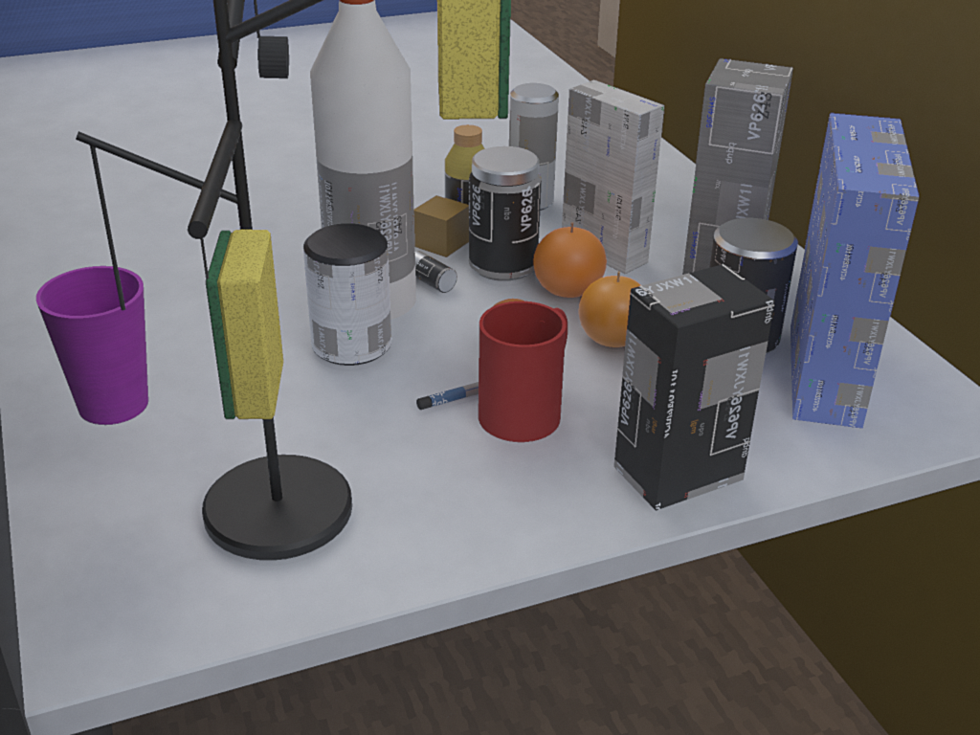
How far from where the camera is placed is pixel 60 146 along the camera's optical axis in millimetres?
1451

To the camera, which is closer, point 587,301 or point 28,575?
point 28,575

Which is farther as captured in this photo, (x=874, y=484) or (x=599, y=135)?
(x=599, y=135)

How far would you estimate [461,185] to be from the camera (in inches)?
48.73

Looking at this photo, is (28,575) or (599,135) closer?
(28,575)

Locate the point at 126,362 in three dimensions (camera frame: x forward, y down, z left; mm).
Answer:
(810, -4, 252)

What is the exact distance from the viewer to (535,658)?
72.23 inches

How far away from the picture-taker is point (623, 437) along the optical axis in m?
0.92

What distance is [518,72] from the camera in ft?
5.55

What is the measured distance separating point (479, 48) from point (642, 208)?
0.56 m

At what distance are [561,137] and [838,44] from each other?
0.38 metres

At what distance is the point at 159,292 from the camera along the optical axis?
1.16m

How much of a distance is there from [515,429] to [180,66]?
994mm

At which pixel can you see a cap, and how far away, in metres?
(273, 56), 0.851 metres

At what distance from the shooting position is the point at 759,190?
111.6cm

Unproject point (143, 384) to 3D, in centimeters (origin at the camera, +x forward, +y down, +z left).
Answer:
(83.7, 1.2, 24.8)

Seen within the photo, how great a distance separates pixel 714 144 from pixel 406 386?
0.37 m

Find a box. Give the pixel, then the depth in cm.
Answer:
[690, 383], 84.2 cm

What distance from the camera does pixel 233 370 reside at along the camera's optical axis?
63.3 centimetres
